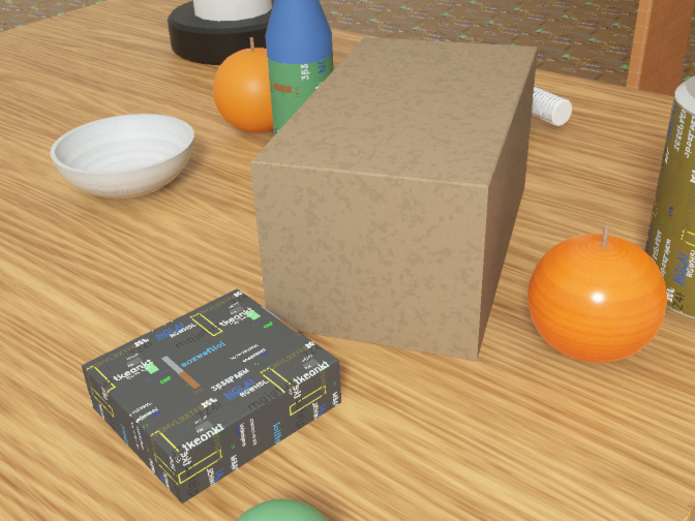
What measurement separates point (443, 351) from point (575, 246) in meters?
0.080

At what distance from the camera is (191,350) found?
36.6cm

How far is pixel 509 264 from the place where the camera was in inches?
18.32

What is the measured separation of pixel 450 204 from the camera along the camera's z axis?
35.2cm

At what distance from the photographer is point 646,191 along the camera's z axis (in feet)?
1.741

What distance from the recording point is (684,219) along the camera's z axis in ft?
1.289

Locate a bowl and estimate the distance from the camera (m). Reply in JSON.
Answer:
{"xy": [124, 152], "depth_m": 0.589}

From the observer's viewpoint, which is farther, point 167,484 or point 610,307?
point 610,307

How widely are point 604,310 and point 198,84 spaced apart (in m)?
0.480

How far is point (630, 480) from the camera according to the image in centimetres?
33.0

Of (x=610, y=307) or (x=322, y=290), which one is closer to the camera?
(x=610, y=307)

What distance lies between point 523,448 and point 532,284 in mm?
79

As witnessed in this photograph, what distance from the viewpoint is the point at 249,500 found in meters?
0.327

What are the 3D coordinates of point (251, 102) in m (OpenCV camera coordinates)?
(-0.070, -0.115, 0.595)

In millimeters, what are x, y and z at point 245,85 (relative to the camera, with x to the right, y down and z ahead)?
(-74, -128, 592)

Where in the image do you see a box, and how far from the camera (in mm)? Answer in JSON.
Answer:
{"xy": [212, 391], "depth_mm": 343}

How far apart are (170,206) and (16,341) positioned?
5.97 inches

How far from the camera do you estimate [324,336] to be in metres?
0.415

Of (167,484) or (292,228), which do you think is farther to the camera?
(292,228)
